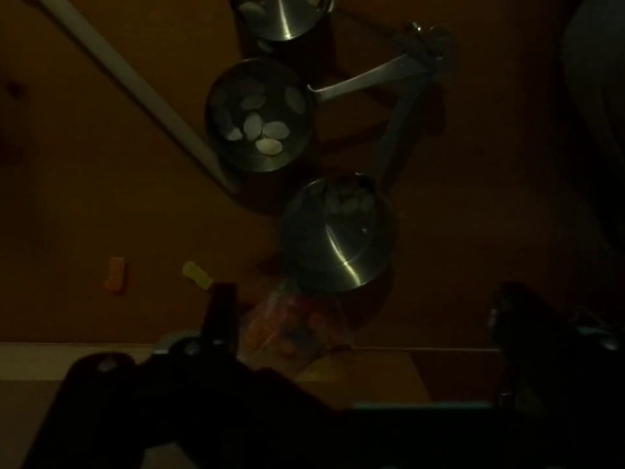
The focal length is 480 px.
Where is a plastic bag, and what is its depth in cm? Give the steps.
Location: (293, 327)
Endpoints: (270, 294), (307, 365)
Size in pixels = √((307 − 270)² + (365 − 294)²) = 80 px
Real size ≈ 6.5 cm
Depth = focal length × real size / size in pixels = 480 × 6.5 / 80 = 39.0 cm
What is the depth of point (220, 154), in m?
0.321
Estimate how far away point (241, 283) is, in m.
0.385
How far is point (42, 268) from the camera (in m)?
0.371
